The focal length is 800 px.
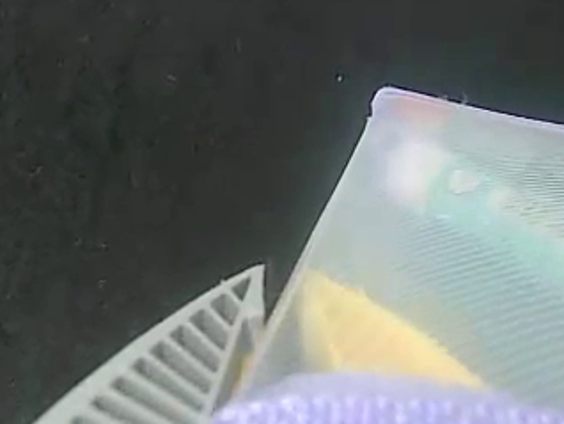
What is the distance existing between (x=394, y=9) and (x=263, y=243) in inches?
3.16

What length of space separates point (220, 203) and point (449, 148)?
0.232 feet

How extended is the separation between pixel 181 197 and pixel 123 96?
0.111ft

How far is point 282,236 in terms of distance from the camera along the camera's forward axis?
0.245 meters

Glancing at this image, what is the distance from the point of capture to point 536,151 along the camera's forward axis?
0.710 ft

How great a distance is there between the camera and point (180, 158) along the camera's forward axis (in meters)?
0.242

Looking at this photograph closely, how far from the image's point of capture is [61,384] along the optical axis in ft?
0.831

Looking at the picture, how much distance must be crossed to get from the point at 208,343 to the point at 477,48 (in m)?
0.152

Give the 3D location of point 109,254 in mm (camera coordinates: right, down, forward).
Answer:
(-51, 12, 247)

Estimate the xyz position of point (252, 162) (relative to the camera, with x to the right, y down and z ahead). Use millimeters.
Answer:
(-9, -15, 242)

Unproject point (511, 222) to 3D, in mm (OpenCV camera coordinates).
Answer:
(58, 3, 202)

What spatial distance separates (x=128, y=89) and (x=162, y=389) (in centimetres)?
14.9

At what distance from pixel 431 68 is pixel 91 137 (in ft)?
0.335

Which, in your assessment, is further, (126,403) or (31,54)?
(31,54)

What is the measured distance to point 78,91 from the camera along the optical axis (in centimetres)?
24.0

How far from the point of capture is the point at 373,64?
9.29 inches

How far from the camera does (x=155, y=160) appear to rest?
24.2 cm

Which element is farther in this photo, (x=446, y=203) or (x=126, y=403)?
(x=446, y=203)

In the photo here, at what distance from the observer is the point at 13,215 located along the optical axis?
0.246 metres

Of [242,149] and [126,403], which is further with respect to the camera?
[242,149]

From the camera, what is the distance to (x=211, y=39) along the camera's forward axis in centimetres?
23.6
